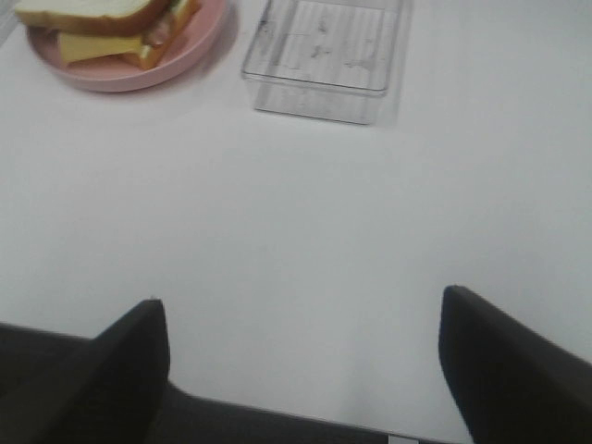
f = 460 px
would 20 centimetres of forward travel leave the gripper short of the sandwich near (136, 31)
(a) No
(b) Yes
b
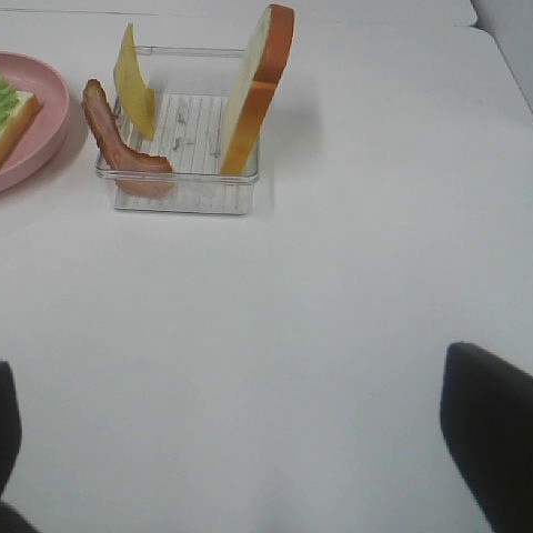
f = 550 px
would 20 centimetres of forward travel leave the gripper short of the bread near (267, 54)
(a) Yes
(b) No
a
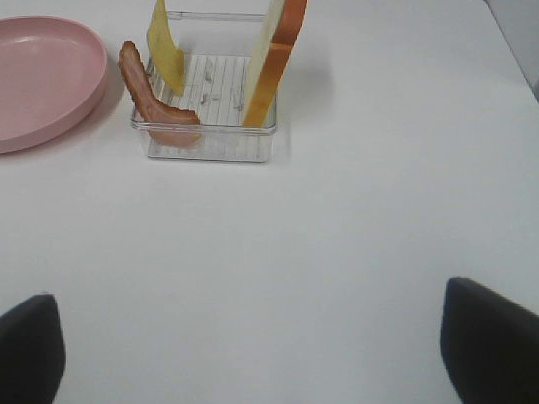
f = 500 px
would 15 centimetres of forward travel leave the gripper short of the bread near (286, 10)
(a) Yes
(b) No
a
